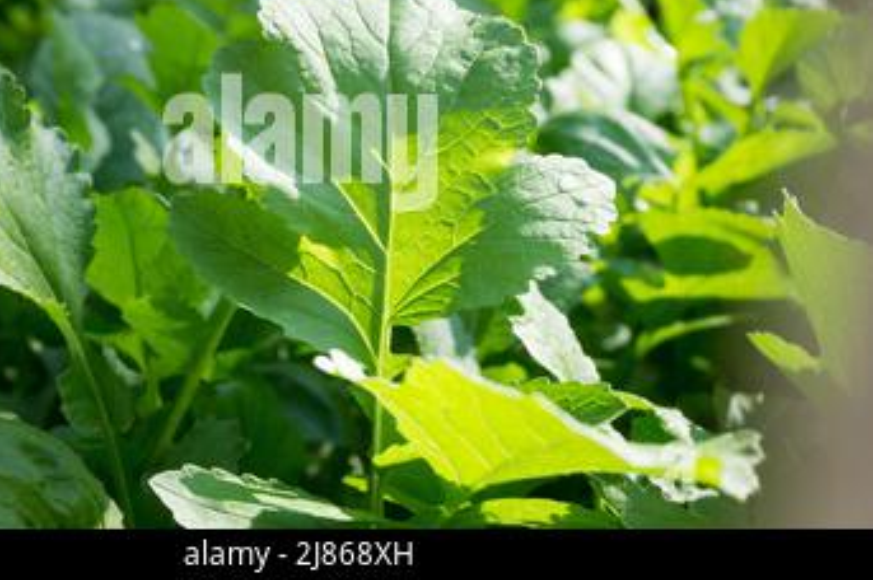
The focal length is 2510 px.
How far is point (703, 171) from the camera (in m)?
1.265
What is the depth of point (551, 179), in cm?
101.8
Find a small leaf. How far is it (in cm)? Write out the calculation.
Location: (540, 438)
Edges: (362, 382), (754, 474)
Size in pixels = √((754 - 362)² + (474 - 382)²) = 403 px
True size ≈ 14.8 cm
Depth = focal length × true size / size in pixels = 2510 × 14.8 / 403 = 92.2 cm
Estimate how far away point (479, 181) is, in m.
1.020
